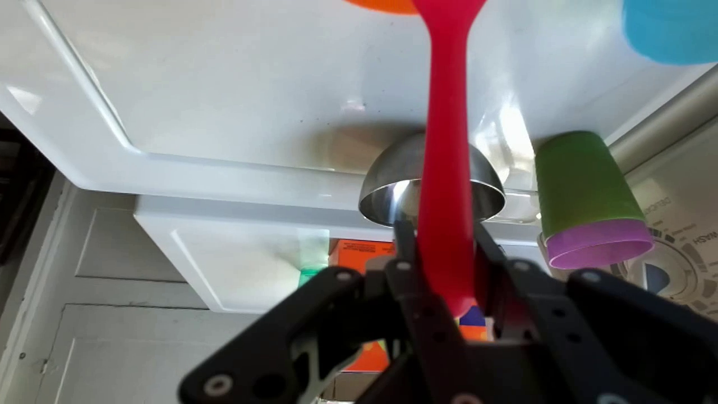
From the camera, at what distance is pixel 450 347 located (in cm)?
8.4

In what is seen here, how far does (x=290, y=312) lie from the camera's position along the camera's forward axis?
103 mm

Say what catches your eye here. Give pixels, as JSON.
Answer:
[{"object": "pink spoon", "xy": [447, 151]}]

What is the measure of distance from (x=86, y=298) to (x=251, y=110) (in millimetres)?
1397

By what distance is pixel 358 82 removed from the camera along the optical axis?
29.3cm

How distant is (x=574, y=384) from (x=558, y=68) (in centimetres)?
25.7

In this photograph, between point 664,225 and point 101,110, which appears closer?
point 101,110

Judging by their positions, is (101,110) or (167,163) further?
(167,163)

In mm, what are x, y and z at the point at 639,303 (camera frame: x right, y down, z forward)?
(72, 26, 107)

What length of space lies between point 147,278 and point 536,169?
4.731 feet

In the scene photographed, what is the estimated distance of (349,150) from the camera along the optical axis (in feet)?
1.252

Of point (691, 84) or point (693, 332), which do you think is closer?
point (693, 332)

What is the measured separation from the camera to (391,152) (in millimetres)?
320

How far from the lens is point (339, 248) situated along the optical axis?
60.1 centimetres

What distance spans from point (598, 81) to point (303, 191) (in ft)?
0.987

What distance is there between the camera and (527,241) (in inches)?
24.31

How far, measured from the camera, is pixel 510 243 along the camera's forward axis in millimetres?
615

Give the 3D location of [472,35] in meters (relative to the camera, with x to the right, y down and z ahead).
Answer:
(0.067, -0.103, 0.252)
